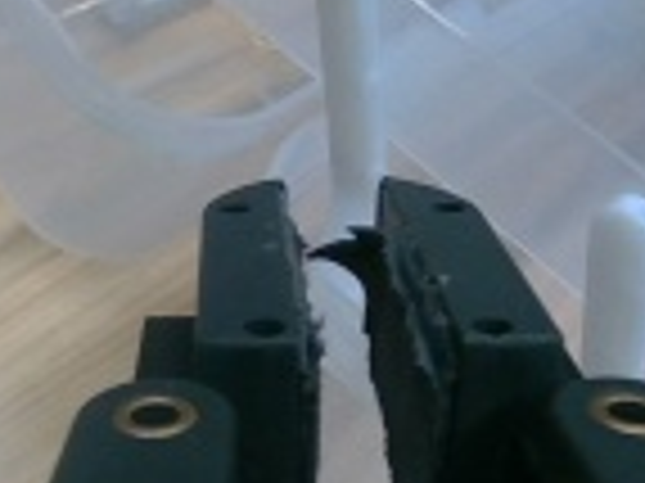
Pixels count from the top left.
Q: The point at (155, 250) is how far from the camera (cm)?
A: Approximately 30.1 cm.
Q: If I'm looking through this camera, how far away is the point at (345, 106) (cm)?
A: Roughly 17.3 cm from the viewpoint.
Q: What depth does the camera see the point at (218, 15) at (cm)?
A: Around 38.5 cm.
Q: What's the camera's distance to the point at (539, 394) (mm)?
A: The point at (539, 394) sits about 86 mm away.
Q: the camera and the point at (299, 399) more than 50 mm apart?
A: Yep.
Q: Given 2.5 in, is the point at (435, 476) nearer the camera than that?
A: Nope.
